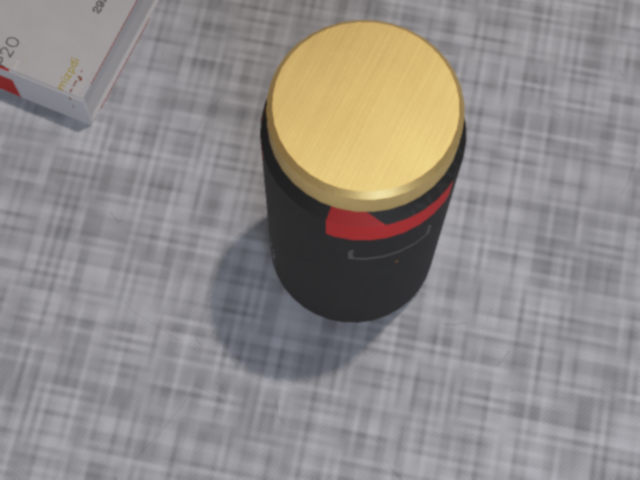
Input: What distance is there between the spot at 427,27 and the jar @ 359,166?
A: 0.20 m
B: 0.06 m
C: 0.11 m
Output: A: 0.20 m
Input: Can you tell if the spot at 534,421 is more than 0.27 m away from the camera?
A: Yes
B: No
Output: A: Yes
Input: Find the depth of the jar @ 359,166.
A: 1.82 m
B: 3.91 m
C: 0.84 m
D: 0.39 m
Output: D: 0.39 m
